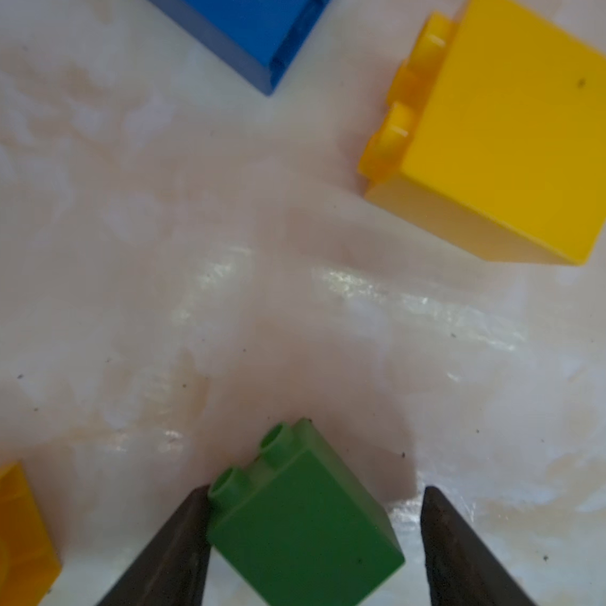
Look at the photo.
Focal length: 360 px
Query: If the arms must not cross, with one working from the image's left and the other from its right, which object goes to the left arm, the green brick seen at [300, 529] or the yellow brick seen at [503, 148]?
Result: The green brick
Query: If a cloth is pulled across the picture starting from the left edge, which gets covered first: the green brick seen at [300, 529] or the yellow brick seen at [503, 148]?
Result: The green brick
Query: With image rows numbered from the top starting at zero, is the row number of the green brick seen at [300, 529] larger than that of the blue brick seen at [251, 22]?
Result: Yes
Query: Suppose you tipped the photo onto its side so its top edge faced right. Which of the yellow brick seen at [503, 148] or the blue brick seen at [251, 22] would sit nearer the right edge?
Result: The blue brick
